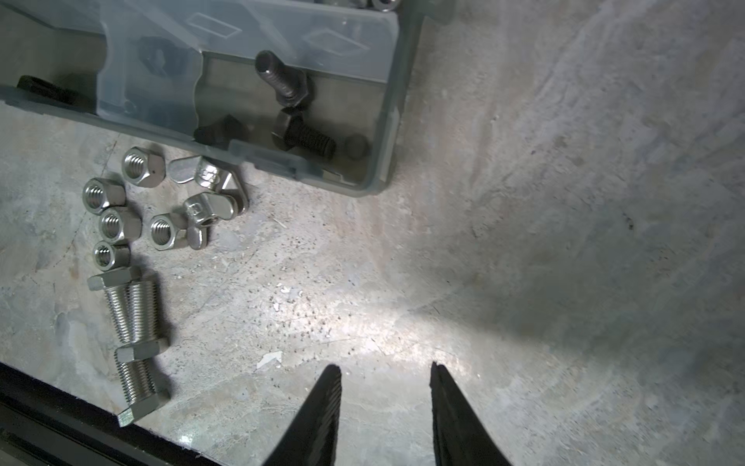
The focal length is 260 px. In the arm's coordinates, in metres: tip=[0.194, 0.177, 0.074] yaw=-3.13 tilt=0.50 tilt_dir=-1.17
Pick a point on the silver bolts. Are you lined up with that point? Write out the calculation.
Silver bolts: at (131, 311)
Spot straight below the gripper: (402, 315)
Offset right in the image ≈ -0.190 m
Offset up in the image ≈ -0.003 m
Image right, in the arm's axes = (cos(yaw), sin(yaw)) = (cos(-3.13), sin(-3.13)) = (-1.000, -0.012)
Image up, in the arm's axes = (-sin(yaw), cos(yaw)) = (0.012, -1.000)
Move = offset right · image right + offset up · image up = -0.190 · (-1.000, -0.012) + (-0.003) · (0.012, -1.000) = (0.190, 0.005) m
New position = tip + move = (0.194, 0.177) + (0.190, 0.005) = (0.384, 0.182) m
Distance to move = √(0.190² + 0.005²) = 0.190 m
Lined up (within 0.02 m)? 0.190 ≥ 0.02, so no
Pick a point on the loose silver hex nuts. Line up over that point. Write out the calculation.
Loose silver hex nuts: at (119, 223)
Spot straight below the gripper: (402, 315)
Offset right in the image ≈ -0.214 m
Offset up in the image ≈ 0.054 m
Image right, in the arm's axes = (cos(yaw), sin(yaw)) = (cos(-3.13), sin(-3.13)) = (-1.000, -0.012)
Image up, in the arm's axes = (-sin(yaw), cos(yaw)) = (0.012, -1.000)
Move = offset right · image right + offset up · image up = -0.214 · (-1.000, -0.012) + 0.054 · (0.012, -1.000) = (0.215, -0.051) m
New position = tip + move = (0.194, 0.177) + (0.215, -0.051) = (0.409, 0.126) m
Distance to move = √(0.215² + (-0.051)²) = 0.221 m
Lined up before the move (within 0.02 m)? 0.221 ≥ 0.02, so no
